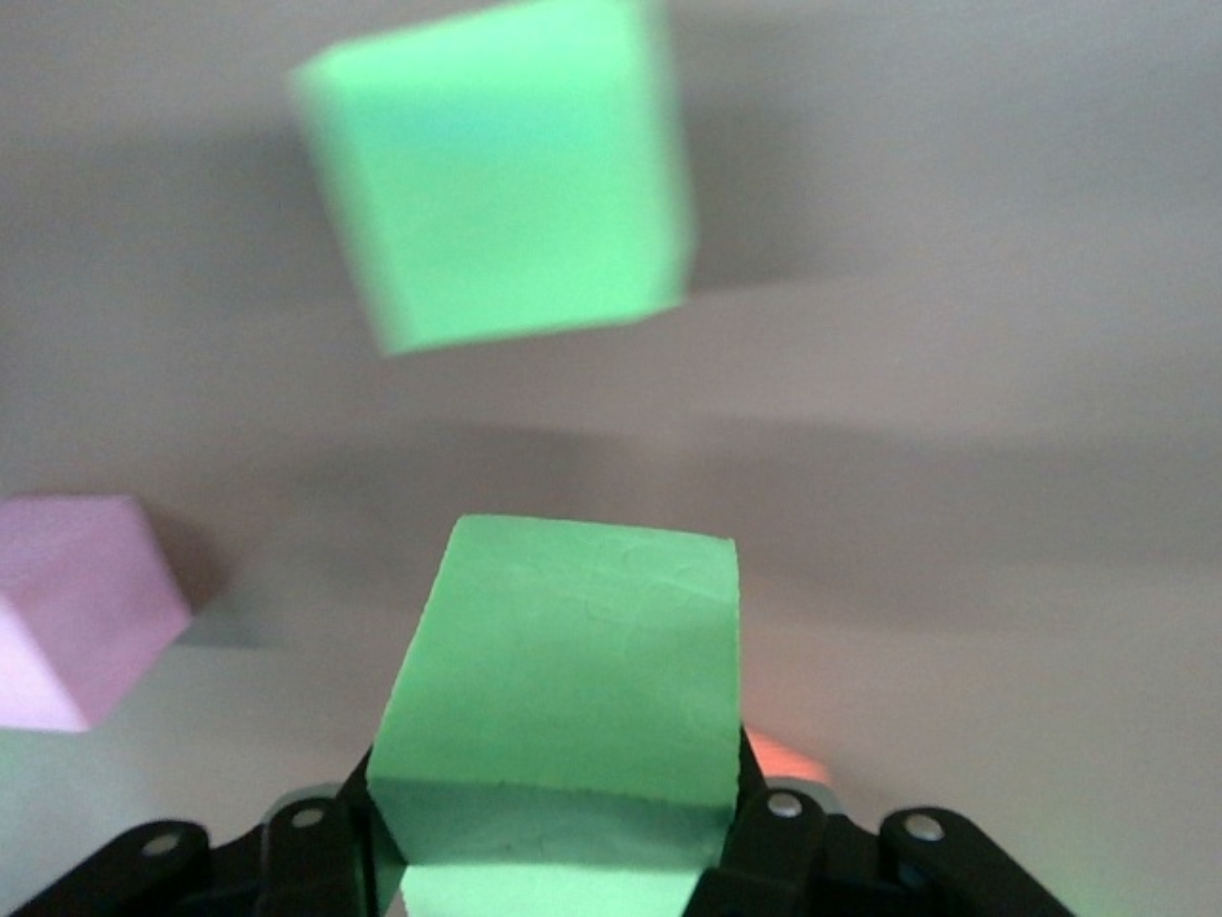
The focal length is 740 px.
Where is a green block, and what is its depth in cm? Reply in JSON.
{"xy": [499, 151], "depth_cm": 14.0}
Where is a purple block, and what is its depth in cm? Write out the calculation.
Location: (90, 600)
Opposite edges: (95, 497), (95, 723)
Span in pixels = 723 - 497 = 226 px
Actual span ≈ 8.5 cm
Distance = focal length * actual span / span in pixels = 740 * 8.5 / 226 = 27.8 cm
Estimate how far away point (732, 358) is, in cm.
21.9
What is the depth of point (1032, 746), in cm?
28.0
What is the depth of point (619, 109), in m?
0.151
